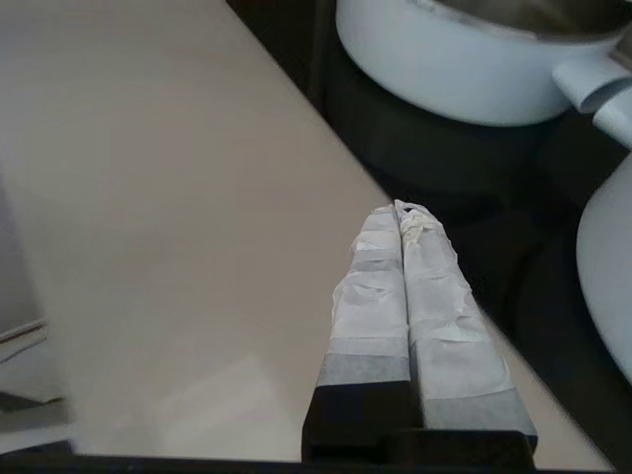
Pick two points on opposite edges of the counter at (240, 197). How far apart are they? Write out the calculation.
Physical size ≈ 26.5 cm
Opposite edges: (26, 258), (359, 164)
Size in pixels = √((359 − 26)² + (258 − 164)²) = 346 px
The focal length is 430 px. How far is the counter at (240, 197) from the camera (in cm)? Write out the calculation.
Distance = focal length × physical size ÷ size in pixels = 430 × 26.5 ÷ 346 = 32.9 cm
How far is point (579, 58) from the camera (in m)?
0.393
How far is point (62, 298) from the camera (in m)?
0.281
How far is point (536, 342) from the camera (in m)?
0.316
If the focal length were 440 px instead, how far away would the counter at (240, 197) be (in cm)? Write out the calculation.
Distance = focal length × physical size ÷ size in pixels = 440 × 26.5 ÷ 346 = 33.7 cm
